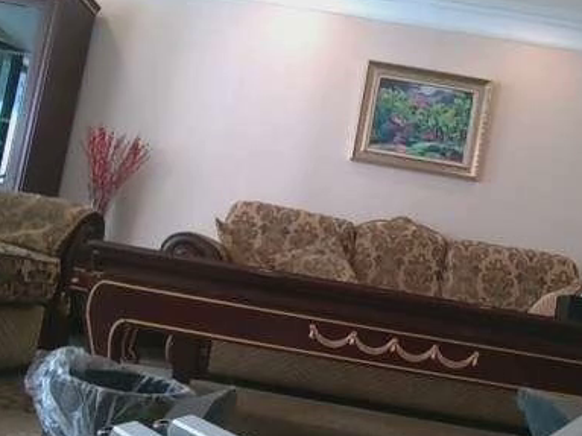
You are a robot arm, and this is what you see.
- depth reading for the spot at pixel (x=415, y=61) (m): 3.83
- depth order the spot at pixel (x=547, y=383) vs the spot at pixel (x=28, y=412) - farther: spot at pixel (x=28, y=412)
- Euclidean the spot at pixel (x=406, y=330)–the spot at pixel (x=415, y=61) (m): 2.67
